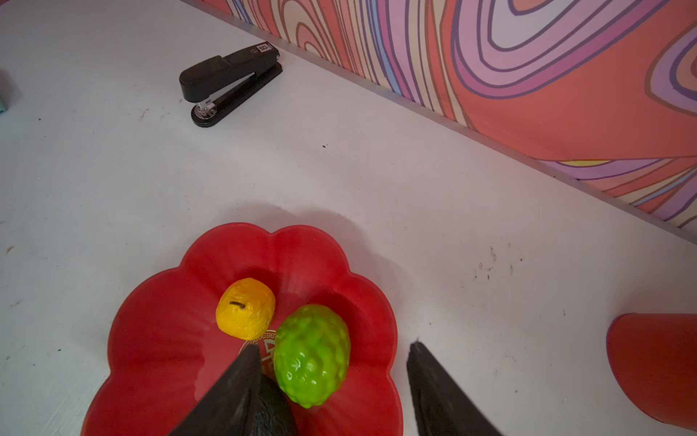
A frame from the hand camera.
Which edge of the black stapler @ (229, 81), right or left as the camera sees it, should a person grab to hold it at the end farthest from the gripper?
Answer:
left
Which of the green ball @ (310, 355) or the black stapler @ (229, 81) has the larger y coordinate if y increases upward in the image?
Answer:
the black stapler
